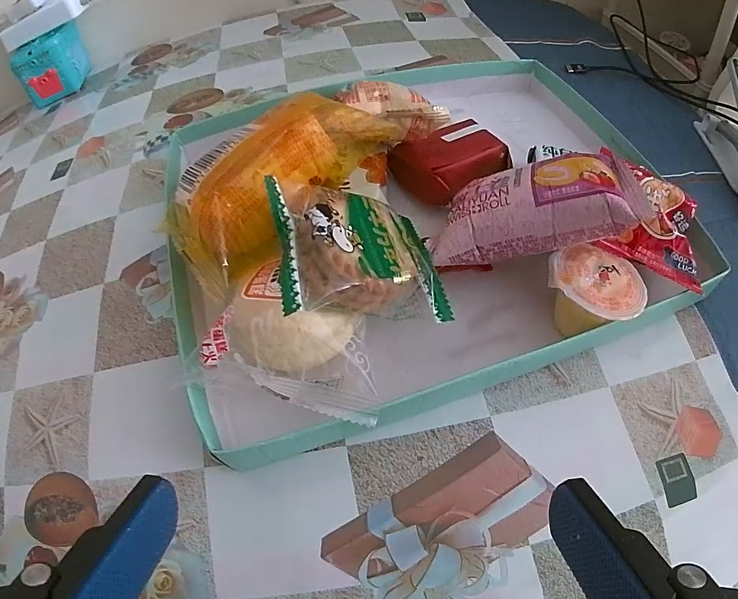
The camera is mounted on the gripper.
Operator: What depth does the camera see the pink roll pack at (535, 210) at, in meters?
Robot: approximately 0.180 m
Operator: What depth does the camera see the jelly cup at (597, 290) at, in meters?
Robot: approximately 0.179 m
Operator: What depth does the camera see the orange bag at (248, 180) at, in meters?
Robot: approximately 0.175 m
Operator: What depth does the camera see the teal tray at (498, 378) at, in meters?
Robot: approximately 0.184 m
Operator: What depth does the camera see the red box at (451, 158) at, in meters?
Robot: approximately 0.238 m
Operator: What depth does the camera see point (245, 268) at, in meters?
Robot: approximately 0.179 m
